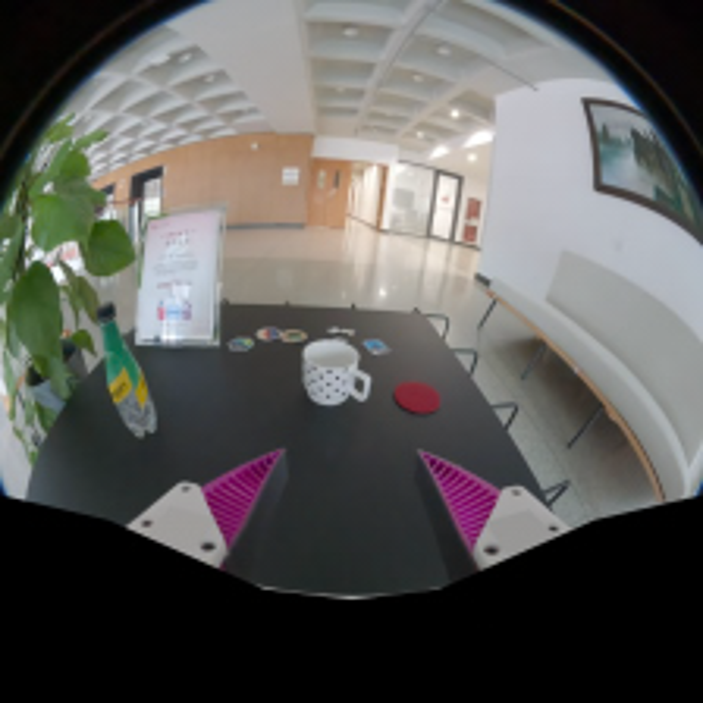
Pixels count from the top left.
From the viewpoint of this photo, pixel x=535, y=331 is 125.4 centimetres away.
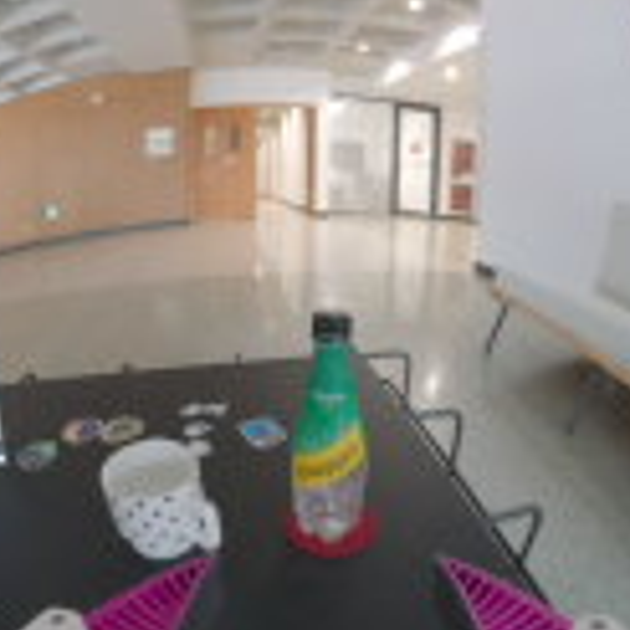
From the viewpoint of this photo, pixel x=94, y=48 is 496.5 centimetres away.
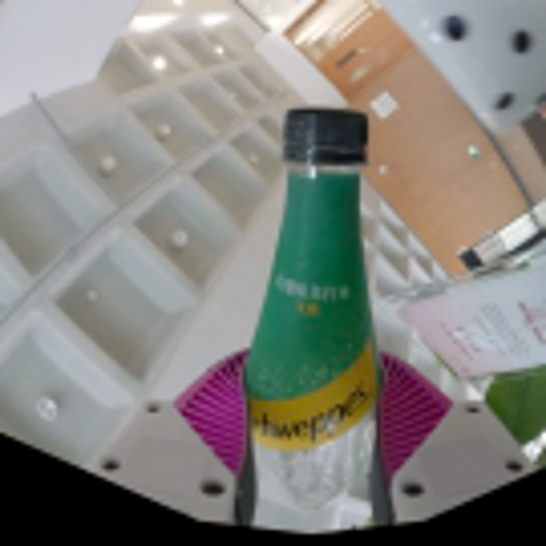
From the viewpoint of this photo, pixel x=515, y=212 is 680.9 centimetres away.
